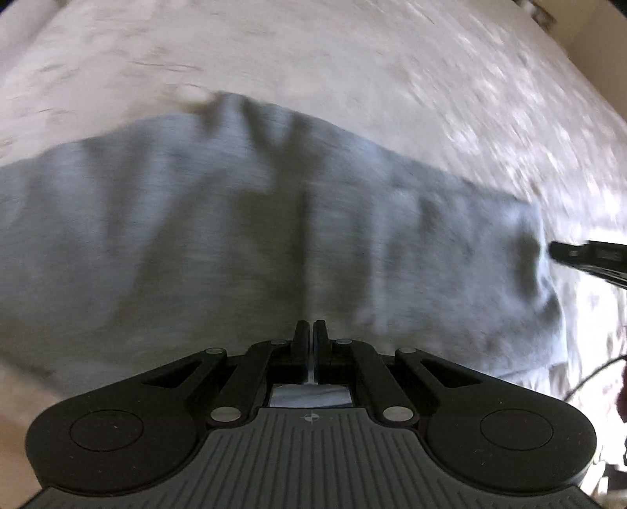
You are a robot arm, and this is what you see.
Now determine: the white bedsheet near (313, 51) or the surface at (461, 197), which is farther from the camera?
white bedsheet near (313, 51)
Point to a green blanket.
no green blanket in view
